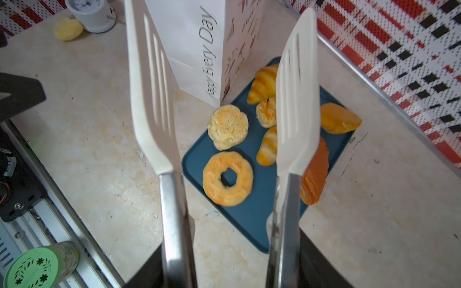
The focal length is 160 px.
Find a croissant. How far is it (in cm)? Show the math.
Location: (263, 86)
Edges: (260, 101), (264, 67)
Span in pixels = √((264 - 260)² + (101 - 67)²) = 34 px
Real span ≈ 7.6 cm
Depth = focal length · real span / span in pixels = 160 · 7.6 / 34 = 35.8 cm
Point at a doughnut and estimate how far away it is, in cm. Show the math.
Location: (226, 196)
Edges: (203, 178), (253, 178)
Span in pixels = 253 - 203 = 50 px
Real span ≈ 10.3 cm
Depth = focal length · real span / span in pixels = 160 · 10.3 / 50 = 33.0 cm
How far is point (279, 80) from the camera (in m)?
0.11
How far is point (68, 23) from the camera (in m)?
0.38
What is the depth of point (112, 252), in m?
0.31
